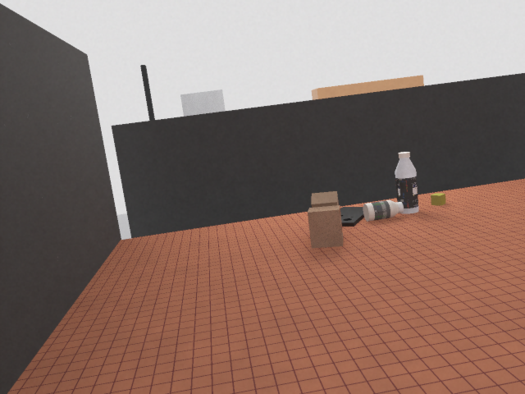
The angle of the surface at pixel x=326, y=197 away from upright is 63°.
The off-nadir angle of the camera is 80°.
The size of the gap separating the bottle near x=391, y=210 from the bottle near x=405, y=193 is 1.4 centimetres.
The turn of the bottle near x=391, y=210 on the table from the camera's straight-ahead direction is 85°.
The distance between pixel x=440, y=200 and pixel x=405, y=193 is 12.9 centimetres.
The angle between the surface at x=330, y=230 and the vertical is 0°.
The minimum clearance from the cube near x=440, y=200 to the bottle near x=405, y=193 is 6.2 centimetres.
